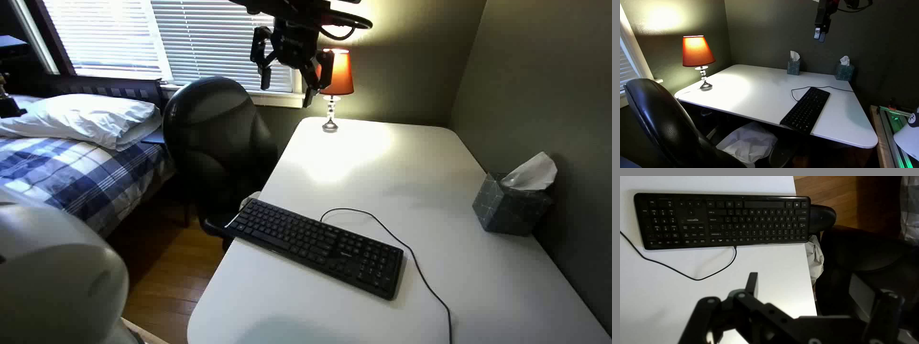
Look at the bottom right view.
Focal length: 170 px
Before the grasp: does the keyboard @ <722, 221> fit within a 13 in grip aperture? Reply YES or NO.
YES
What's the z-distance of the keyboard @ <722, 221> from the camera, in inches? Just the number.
18.2
